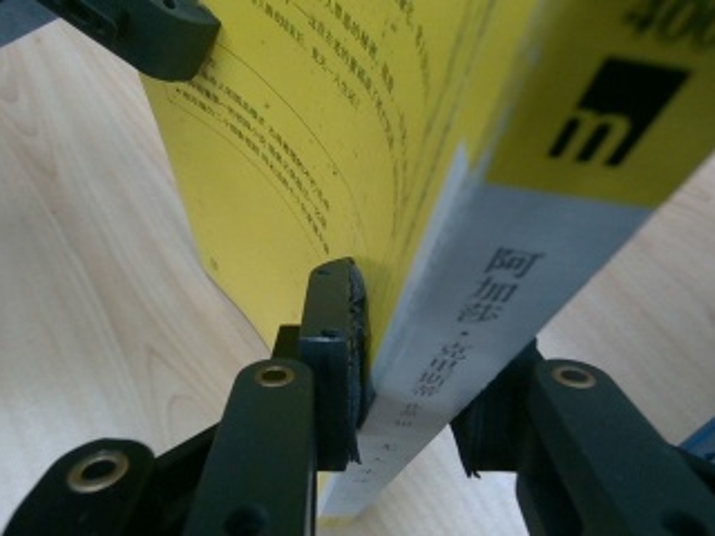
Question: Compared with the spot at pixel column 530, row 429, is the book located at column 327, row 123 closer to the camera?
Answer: no

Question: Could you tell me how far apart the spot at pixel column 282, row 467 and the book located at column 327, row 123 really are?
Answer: about 8 centimeters

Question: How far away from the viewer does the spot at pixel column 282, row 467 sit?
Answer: about 5 centimeters

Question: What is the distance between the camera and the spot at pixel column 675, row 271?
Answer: about 24 centimeters

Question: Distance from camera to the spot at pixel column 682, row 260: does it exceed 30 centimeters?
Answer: no

